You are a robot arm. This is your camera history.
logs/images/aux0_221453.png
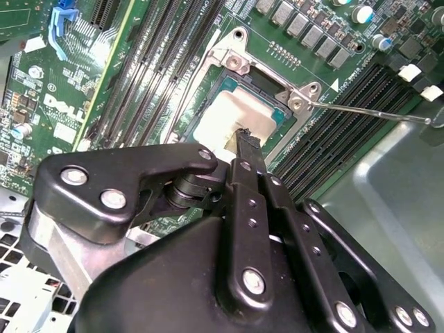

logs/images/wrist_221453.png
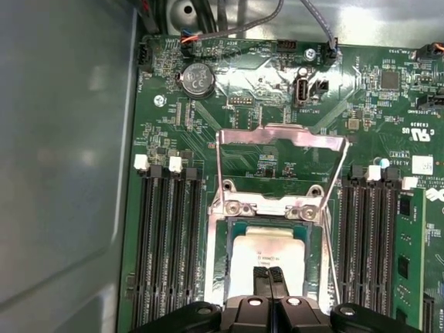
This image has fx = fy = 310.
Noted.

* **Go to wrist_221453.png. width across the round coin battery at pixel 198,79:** 2.1 centimeters
